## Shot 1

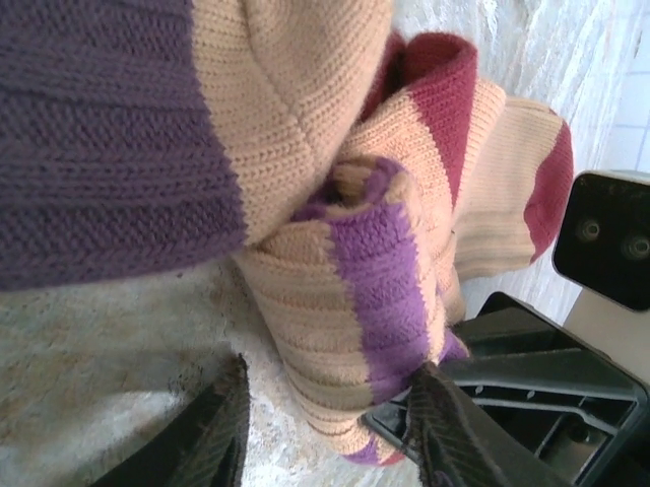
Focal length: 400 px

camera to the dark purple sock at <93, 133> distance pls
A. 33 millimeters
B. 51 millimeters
B
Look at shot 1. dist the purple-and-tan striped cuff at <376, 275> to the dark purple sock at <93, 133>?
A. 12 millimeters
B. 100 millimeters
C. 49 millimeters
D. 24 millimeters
C
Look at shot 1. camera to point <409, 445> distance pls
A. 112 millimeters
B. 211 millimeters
A
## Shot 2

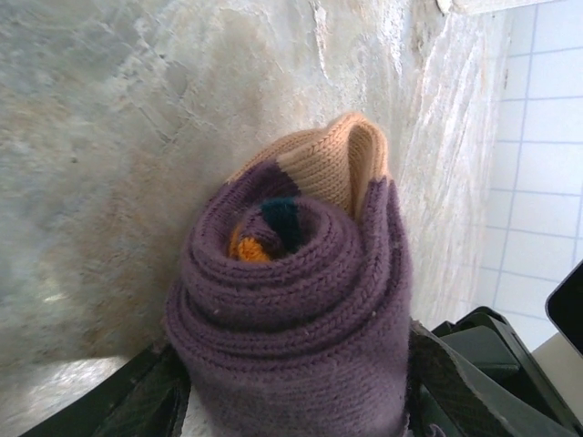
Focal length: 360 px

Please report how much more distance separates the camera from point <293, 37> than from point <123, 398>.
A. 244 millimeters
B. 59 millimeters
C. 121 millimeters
B
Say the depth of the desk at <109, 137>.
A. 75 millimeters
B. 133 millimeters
A
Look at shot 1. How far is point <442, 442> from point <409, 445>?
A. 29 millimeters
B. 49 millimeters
B
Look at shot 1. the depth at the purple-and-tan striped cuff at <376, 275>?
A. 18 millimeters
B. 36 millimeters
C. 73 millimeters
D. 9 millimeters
C
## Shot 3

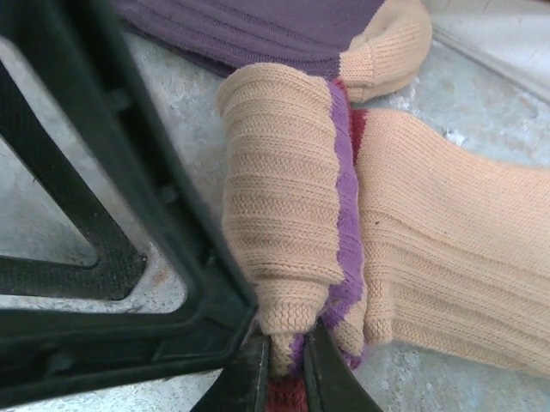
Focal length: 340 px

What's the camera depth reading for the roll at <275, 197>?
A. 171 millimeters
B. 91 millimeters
B
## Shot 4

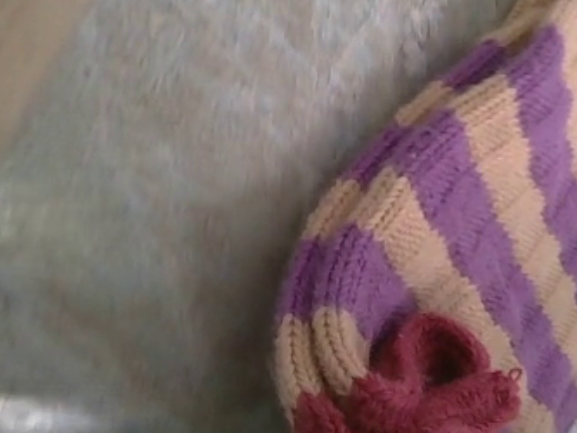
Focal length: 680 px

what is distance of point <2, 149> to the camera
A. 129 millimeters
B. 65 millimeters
B
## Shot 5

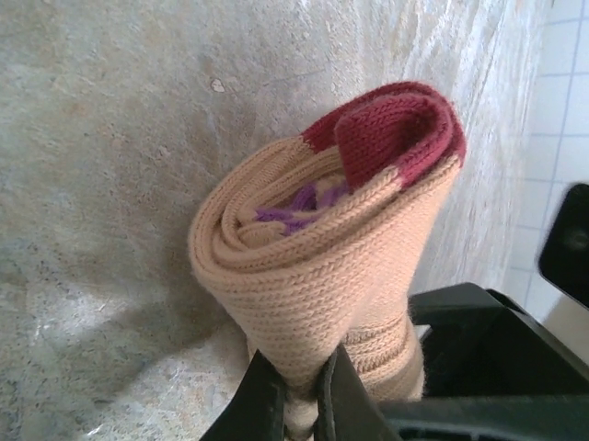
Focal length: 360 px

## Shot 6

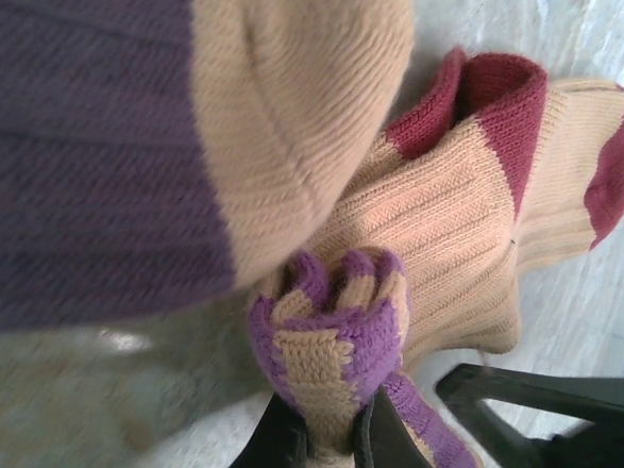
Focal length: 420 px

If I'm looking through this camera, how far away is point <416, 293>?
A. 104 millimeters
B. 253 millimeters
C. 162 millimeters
A
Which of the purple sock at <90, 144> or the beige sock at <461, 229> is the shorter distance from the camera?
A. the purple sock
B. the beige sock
A
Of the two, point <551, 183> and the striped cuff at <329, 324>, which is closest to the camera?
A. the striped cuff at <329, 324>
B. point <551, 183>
A
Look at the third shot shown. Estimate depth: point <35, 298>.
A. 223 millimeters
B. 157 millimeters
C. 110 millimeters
C
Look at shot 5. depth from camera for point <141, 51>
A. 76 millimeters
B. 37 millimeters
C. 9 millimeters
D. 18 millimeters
A
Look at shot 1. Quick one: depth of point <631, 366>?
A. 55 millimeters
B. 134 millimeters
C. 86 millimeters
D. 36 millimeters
B
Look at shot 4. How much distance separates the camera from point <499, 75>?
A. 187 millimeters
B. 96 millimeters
B
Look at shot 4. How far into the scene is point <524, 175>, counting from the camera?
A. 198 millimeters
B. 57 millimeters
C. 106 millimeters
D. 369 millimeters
C
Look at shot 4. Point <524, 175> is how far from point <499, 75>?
18 millimeters.
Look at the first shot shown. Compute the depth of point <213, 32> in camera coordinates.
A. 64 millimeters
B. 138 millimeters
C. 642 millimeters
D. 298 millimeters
A
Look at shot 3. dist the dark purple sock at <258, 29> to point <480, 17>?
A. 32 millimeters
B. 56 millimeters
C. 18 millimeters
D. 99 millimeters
D
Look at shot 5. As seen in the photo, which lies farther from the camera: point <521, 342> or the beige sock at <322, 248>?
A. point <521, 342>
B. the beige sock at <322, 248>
A
